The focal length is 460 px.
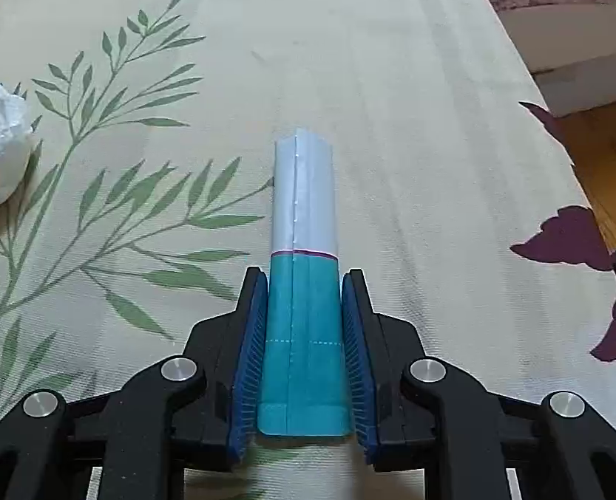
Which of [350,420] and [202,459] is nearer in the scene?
[202,459]

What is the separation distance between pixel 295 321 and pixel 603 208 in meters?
1.080

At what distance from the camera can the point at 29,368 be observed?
11.5cm

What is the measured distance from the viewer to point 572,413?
0.068 metres

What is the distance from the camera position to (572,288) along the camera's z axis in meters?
0.136

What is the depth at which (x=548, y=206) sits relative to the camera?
6.01 inches

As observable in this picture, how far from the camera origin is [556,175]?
0.161 metres

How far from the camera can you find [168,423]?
7.1 centimetres

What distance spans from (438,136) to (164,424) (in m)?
0.142

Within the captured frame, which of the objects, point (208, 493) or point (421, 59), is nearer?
point (208, 493)

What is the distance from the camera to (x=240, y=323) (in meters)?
0.100

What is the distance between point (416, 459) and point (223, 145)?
0.411 ft

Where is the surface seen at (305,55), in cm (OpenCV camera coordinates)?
(-0.1, -8.6, 18.9)

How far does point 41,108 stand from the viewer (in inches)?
6.68

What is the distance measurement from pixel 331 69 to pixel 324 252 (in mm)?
96

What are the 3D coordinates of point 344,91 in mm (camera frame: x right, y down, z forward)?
(15, -64, 178)

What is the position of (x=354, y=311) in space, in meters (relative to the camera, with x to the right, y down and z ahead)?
(0.011, 0.014, 0.105)

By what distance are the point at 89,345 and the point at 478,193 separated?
0.137m

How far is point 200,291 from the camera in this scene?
131mm

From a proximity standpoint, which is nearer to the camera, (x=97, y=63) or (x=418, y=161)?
(x=418, y=161)

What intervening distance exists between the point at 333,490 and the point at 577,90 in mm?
1216

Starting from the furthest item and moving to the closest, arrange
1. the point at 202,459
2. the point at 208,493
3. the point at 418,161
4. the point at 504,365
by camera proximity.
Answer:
the point at 418,161
the point at 504,365
the point at 208,493
the point at 202,459

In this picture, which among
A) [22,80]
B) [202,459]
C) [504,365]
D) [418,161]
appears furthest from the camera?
[22,80]
